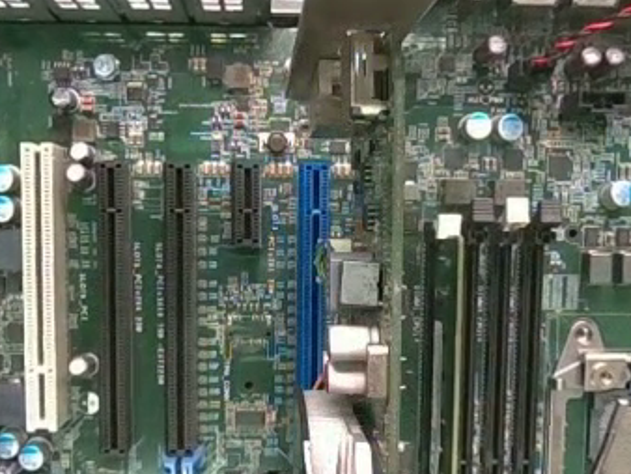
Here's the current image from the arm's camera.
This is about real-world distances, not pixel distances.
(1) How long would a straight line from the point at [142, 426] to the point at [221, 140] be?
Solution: 93 mm
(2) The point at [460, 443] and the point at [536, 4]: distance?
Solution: 135 mm
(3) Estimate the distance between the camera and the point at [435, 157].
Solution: 233 mm
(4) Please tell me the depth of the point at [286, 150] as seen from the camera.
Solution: 230 mm
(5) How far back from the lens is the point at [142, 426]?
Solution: 228 mm
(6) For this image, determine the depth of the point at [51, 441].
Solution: 225 mm
